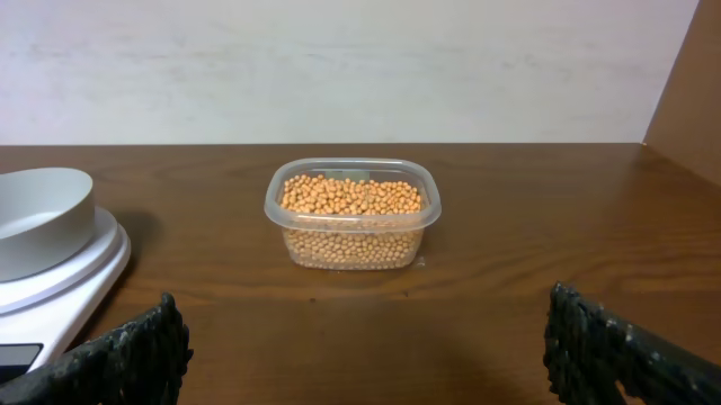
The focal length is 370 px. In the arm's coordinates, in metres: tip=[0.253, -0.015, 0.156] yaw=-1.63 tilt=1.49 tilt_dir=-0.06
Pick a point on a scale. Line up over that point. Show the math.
Scale: at (51, 299)
Going straight down, the gripper lands: below the picture
Error right in the picture ≈ -0.232 m
Error up in the picture ≈ 0.136 m
Picture right, in the arm's axes = (cos(yaw), sin(yaw)) = (cos(-1.63), sin(-1.63)) = (-0.059, -0.998)
Picture up, in the arm's axes = (-sin(yaw), cos(yaw)) = (0.998, -0.059)
Move = error right · picture right + error up · picture up = -0.232 · (-0.059, -0.998) + 0.136 · (0.998, -0.059) = (0.149, 0.224) m
Target = tip + move = (0.253, -0.015) + (0.149, 0.224) = (0.402, 0.209) m
Length of the move = √(0.149² + 0.224²) = 0.269 m
Lined up to begin with (within 0.02 m)? 0.269 ≥ 0.02, so no
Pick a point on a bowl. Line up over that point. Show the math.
Bowl: at (46, 195)
Going straight down, the gripper lands: below the picture
Error right in the picture ≈ -0.278 m
Error up in the picture ≈ 0.218 m
Picture right, in the arm's axes = (cos(yaw), sin(yaw)) = (cos(-1.63), sin(-1.63)) = (-0.059, -0.998)
Picture up, in the arm's axes = (-sin(yaw), cos(yaw)) = (0.998, -0.059)
Move = error right · picture right + error up · picture up = -0.278 · (-0.059, -0.998) + 0.218 · (0.998, -0.059) = (0.234, 0.265) m
Target = tip + move = (0.253, -0.015) + (0.234, 0.265) = (0.487, 0.250) m
Length of the move = √(0.234² + 0.265²) = 0.354 m
Lined up to begin with (within 0.02 m)? 0.354 ≥ 0.02, so no
